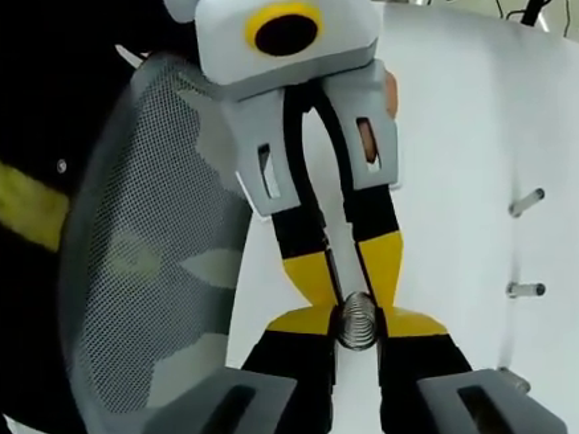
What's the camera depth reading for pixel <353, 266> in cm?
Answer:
26.9
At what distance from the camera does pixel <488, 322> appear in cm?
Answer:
21.2
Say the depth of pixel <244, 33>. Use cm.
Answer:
7.8
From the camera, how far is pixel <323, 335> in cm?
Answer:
8.9
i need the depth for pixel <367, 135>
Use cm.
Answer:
12.4
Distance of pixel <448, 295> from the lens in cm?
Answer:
23.3
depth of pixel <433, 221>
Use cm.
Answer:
25.5
